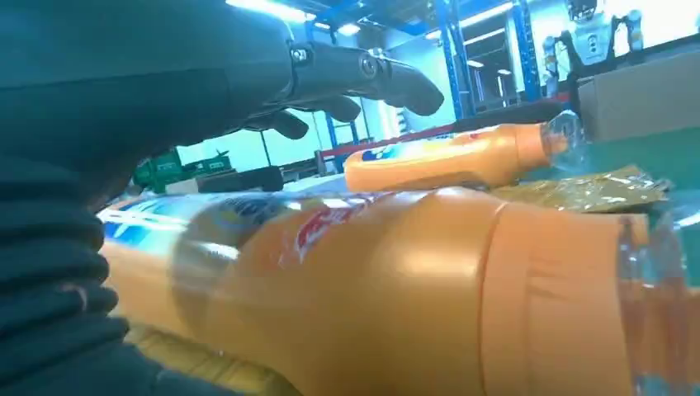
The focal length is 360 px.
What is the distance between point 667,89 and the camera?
527 millimetres

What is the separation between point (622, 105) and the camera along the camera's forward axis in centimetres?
56.1

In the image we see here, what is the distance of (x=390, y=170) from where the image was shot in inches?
18.00

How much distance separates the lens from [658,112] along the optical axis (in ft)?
1.764
